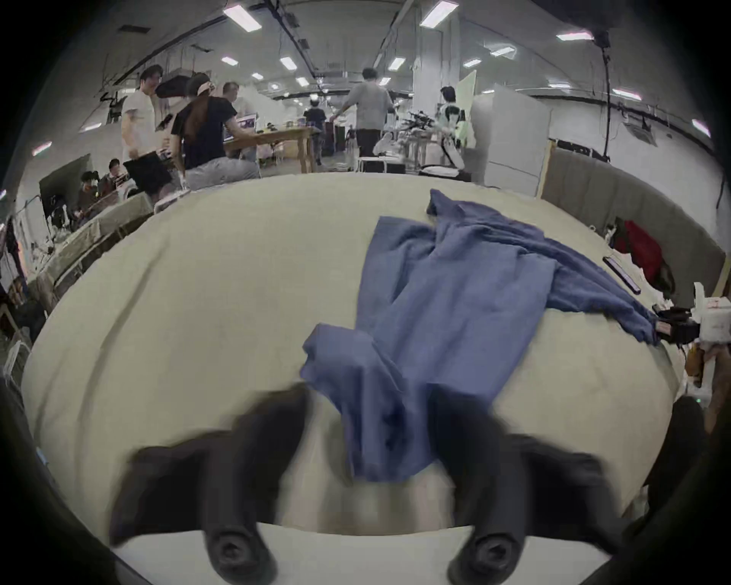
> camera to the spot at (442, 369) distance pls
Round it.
Estimated at 15 centimetres.
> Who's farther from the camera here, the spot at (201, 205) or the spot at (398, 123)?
The spot at (398, 123) is more distant.
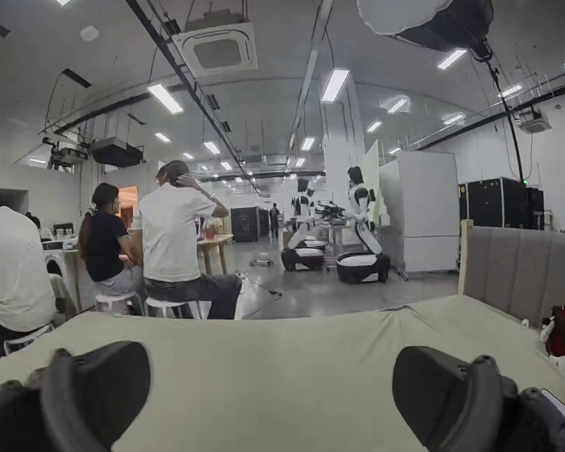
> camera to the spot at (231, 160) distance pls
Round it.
Estimated at 806 centimetres.
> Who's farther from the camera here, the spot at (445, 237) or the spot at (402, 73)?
The spot at (402, 73) is more distant.
